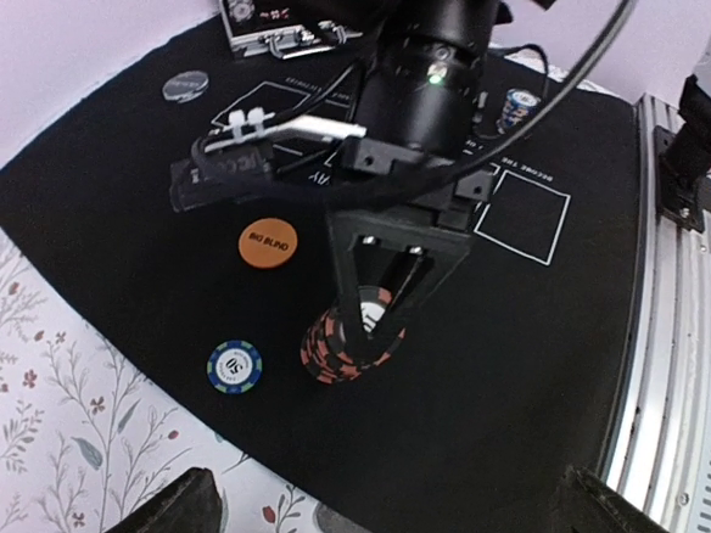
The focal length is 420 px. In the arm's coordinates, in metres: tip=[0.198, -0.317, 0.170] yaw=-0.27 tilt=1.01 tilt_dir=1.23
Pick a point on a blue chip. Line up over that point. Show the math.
Blue chip: at (234, 370)
Going straight down, the gripper lands at: (362, 510)
Offset right in the image ≈ -0.090 m
Offset up in the image ≈ 0.088 m
Image right, in the arm's axes = (cos(yaw), sin(yaw)) = (cos(-0.27), sin(-0.27)) = (0.964, -0.267)
Image up, in the arm's axes = (-sin(yaw), cos(yaw)) = (0.267, 0.964)
Move = offset right · image right + offset up · image up = -0.090 · (0.964, -0.267) + 0.088 · (0.267, 0.964) = (-0.063, 0.109) m
Goal = tip + move = (0.198, -0.317) + (-0.063, 0.109) = (0.135, -0.208) m
Length of the move = √((-0.063)² + 0.109²) = 0.126 m
Lined up already (within 0.02 m)? 0.126 ≥ 0.02, so no
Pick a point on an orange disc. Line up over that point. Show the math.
Orange disc: at (269, 240)
Going straight down, the gripper lands at: (362, 510)
Offset right in the image ≈ -0.080 m
Offset up in the image ≈ 0.200 m
Image right, in the arm's axes = (cos(yaw), sin(yaw)) = (cos(-0.27), sin(-0.27)) = (0.964, -0.267)
Image up, in the arm's axes = (-sin(yaw), cos(yaw)) = (0.267, 0.964)
Move = offset right · image right + offset up · image up = -0.080 · (0.964, -0.267) + 0.200 · (0.267, 0.964) = (-0.024, 0.214) m
Goal = tip + move = (0.198, -0.317) + (-0.024, 0.214) = (0.174, -0.103) m
Length of the move = √((-0.024)² + 0.214²) = 0.215 m
Lined up already (within 0.02 m)? 0.215 ≥ 0.02, so no
